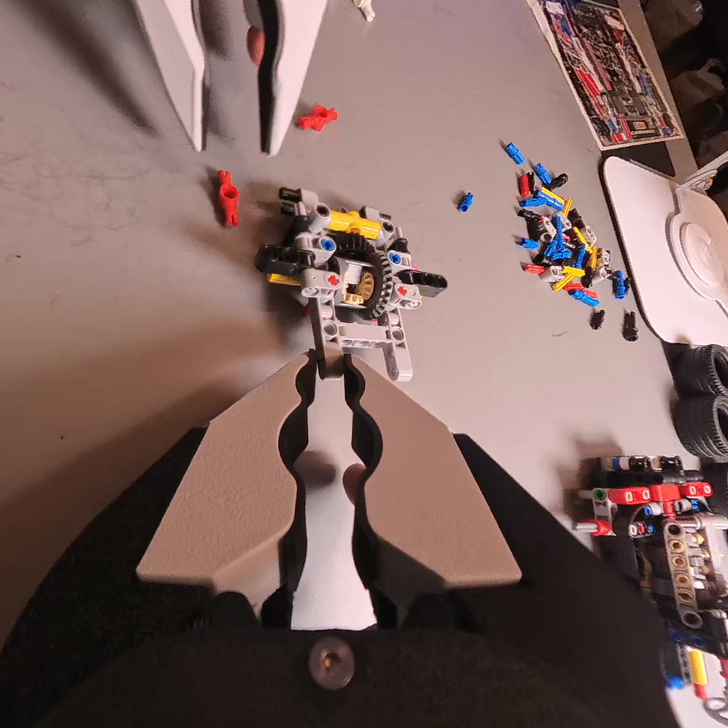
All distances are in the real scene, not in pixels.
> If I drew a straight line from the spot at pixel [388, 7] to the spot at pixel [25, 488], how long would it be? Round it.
13 inches
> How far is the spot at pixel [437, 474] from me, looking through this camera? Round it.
3 inches
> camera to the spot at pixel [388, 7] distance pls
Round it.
11 inches
